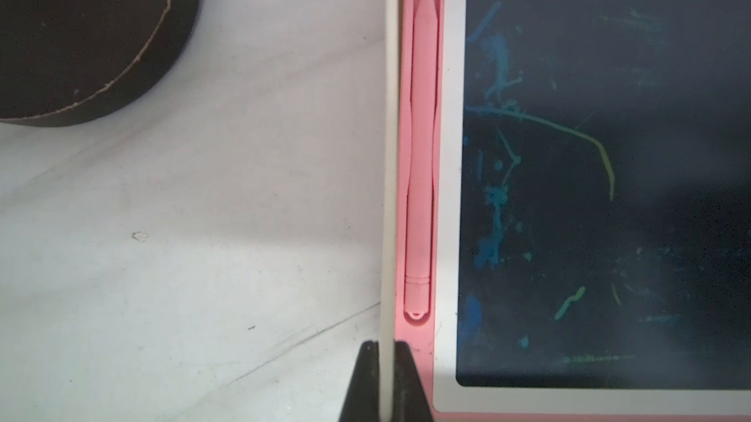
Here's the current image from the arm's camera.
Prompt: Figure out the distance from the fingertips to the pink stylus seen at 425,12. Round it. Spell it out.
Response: eleven centimetres

